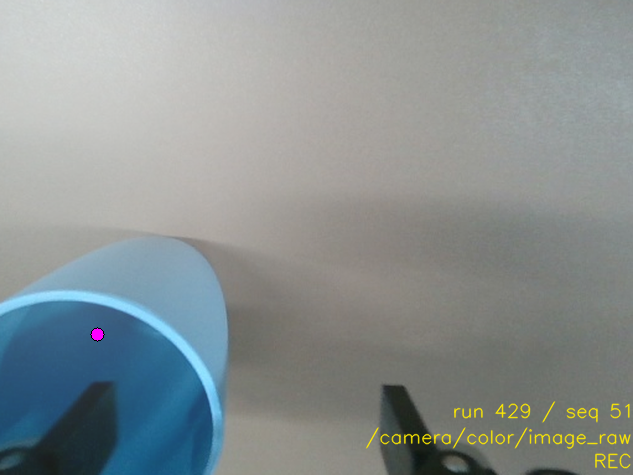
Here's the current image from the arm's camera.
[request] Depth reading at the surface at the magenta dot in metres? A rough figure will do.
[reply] Approx. 0.22 metres.
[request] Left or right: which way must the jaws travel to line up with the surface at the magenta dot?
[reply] Left.
